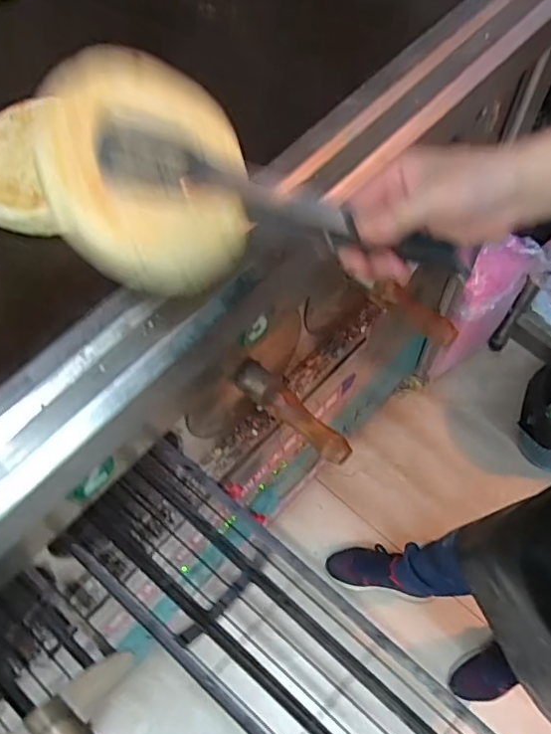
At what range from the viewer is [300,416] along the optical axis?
62.6 centimetres

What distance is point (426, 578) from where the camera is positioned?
3.407 feet

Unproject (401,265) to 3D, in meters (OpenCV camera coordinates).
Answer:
(0.092, -0.069, 0.413)

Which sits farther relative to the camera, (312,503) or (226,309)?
(312,503)

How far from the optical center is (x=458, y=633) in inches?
44.09

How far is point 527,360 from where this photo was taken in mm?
1446

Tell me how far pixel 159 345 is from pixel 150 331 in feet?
0.051

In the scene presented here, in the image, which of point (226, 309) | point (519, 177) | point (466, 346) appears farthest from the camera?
point (466, 346)

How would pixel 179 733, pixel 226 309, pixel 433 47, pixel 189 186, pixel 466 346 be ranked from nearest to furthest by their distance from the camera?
pixel 189 186 → pixel 226 309 → pixel 433 47 → pixel 179 733 → pixel 466 346

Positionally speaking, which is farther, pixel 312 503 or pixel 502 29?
pixel 312 503

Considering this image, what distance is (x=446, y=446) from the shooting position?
136.2cm

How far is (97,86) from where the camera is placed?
1.120 ft

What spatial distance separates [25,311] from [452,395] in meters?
1.165

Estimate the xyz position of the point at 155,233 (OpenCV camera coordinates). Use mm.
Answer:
(-66, -71, 332)

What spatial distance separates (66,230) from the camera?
324mm

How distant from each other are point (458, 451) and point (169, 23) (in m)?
1.068

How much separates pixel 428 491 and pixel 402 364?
12.22 inches

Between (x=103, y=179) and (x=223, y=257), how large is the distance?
0.247 feet

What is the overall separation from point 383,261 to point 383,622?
0.986 m

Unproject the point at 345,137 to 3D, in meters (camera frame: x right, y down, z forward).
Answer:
(0.060, -0.184, 0.498)

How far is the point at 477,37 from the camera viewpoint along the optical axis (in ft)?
1.816

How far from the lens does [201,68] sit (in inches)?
24.71

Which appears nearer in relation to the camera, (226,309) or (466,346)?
(226,309)
